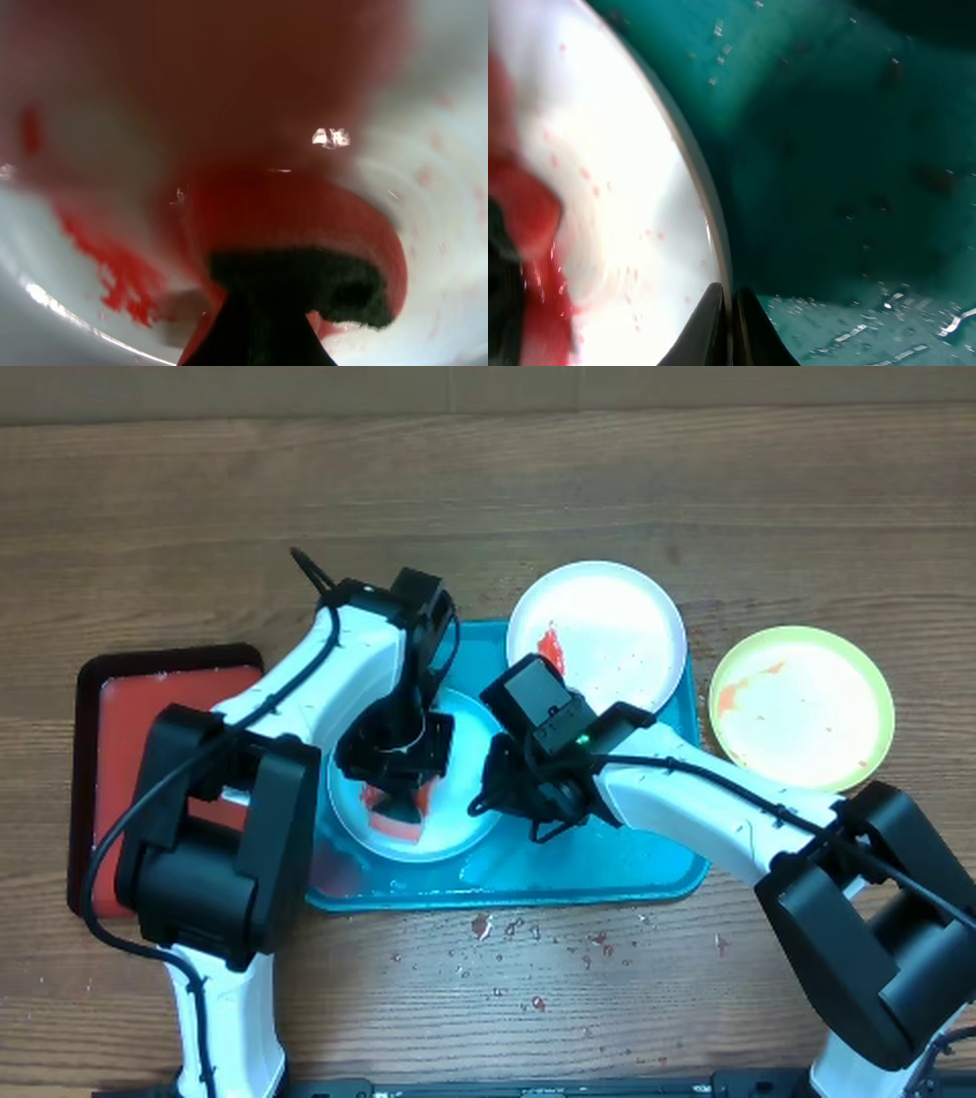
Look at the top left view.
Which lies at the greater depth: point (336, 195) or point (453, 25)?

Point (336, 195)

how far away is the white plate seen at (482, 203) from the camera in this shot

About 7.4 centimeters

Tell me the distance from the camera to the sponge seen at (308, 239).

About 7.5 centimeters

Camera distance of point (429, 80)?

About 5.9 centimeters

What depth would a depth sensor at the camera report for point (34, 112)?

About 6.6 centimeters

